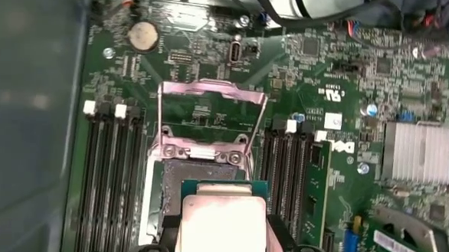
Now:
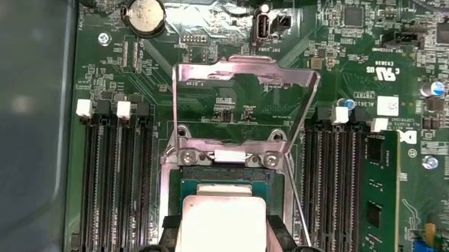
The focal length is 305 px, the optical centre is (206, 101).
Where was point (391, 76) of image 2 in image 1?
[337, 98]
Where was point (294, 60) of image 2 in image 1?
[259, 80]
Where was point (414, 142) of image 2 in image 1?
[352, 151]
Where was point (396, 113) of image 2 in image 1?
[339, 127]
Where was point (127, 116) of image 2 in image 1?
[123, 116]
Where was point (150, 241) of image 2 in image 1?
[135, 216]
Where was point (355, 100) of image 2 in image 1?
[307, 115]
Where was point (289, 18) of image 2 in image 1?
[256, 46]
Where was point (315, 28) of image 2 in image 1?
[279, 55]
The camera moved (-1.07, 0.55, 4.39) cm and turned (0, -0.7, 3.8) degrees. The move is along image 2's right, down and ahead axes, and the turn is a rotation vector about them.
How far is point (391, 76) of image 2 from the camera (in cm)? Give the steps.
In image 1: (337, 98)
Lens distortion: small
With the camera's turn undone = (337, 98) rotated by (0, 0.7, -3.8) degrees = (341, 89)
Parallax in x = 341 - 391 = -50 px
Pixels from centre = 341 - 206 = 135 px
Depth = (focal length * move right - pixels from centre * move ahead) / parallax = (305 * (-1.07) - 135 * 4.39) / (-50) = (-326.35 - 592.65) / (-50) = -919 / (-50) = 18.4 cm
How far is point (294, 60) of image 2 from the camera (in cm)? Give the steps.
In image 1: (259, 80)
Lens distortion: small
With the camera's turn undone = (259, 80) rotated by (0, 0.7, -3.8) degrees = (261, 76)
Parallax in x = 261 - 294 = -33 px
Pixels from centre = 261 - 206 = 55 px
Depth = (focal length * move right - pixels from centre * move ahead) / parallax = (305 * (-1.07) - 55 * 4.39) / (-33) = (-326.35 - 241.45) / (-33) = -567.8 / (-33) = 17.2 cm
